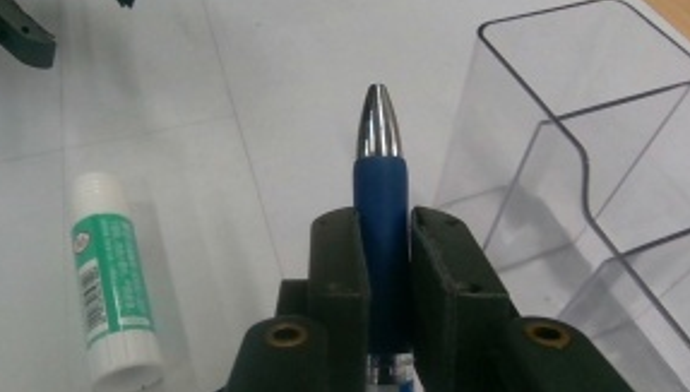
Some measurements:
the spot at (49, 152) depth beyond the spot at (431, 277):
19 centimeters.
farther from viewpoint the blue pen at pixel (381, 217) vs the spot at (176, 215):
The spot at (176, 215).
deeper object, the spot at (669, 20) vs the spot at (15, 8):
The spot at (669, 20).
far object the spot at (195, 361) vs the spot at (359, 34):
The spot at (359, 34).
